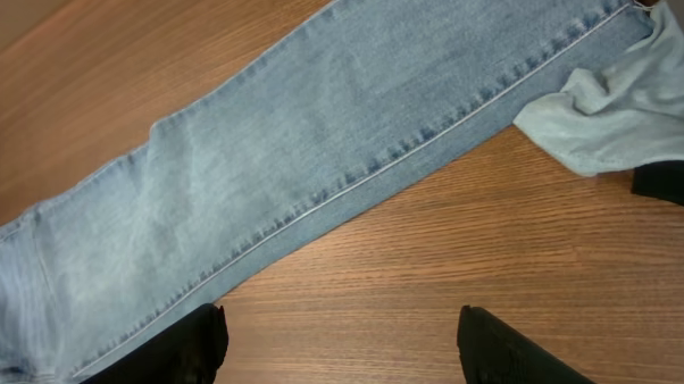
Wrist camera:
- What's the depth of the pale-blue cloth at (624, 109) in this frame? [cm] Roughly is fine.
- Somewhere near 21 centimetres.
- Which is the more faraway one, pixel (92, 210) or pixel (650, 335)?
- That would be pixel (92, 210).
- Along the viewing direction, how far away is pixel (260, 139)? [cm] Roughly is fine.
- About 33 centimetres.
- Is pixel (13, 57) or is pixel (335, 268) the farther one from the camera?
- Pixel (13, 57) is deeper.
- Say whether pixel (300, 269) sits closer to the lens than pixel (92, 264) does. Return a boolean.
- True
- Now find how far pixel (300, 269) is from pixel (92, 264). [cm] Roughly is fine.
- About 29 centimetres apart.
